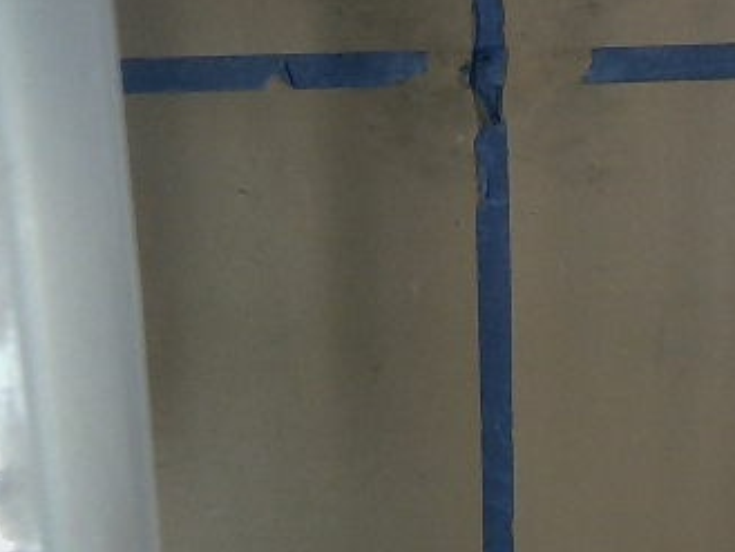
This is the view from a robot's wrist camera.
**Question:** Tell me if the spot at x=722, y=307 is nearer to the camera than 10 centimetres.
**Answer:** nope

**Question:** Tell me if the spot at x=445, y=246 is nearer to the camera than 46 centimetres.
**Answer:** yep

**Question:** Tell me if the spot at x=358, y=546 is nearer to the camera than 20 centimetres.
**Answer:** nope

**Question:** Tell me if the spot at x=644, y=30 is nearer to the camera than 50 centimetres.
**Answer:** yep

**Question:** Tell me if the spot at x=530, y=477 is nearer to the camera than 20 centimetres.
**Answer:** nope

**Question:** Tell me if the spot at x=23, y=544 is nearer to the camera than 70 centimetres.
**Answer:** yep

